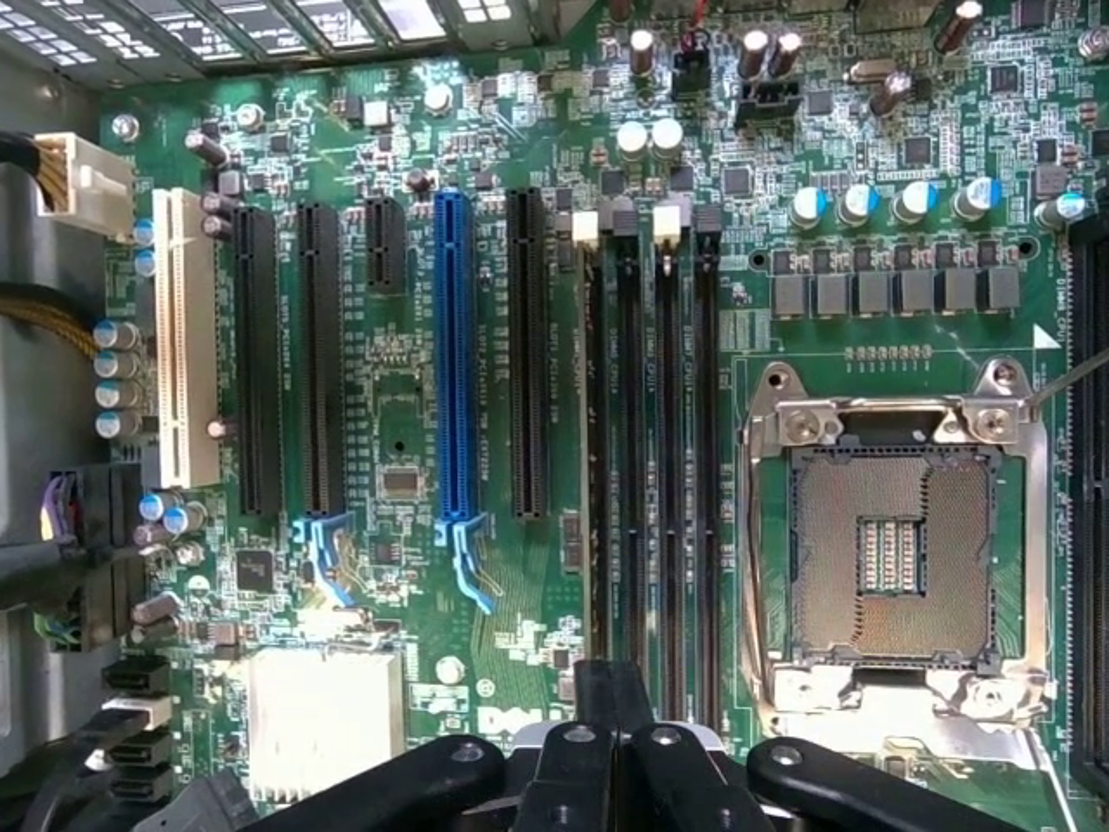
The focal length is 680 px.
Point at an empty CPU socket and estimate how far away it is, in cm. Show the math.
Position in the image: (894, 557)
Edge pixels: (894, 446), (894, 663)
Size in pixels = 663 - 446 = 217 px
True size ≈ 5.8 cm
Depth = focal length × true size / size in pixels = 680 × 5.8 / 217 = 18.2 cm
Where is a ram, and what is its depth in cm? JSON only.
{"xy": [593, 468], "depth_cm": 19.0}
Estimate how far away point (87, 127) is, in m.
0.213
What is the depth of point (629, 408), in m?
0.187
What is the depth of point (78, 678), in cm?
20.9
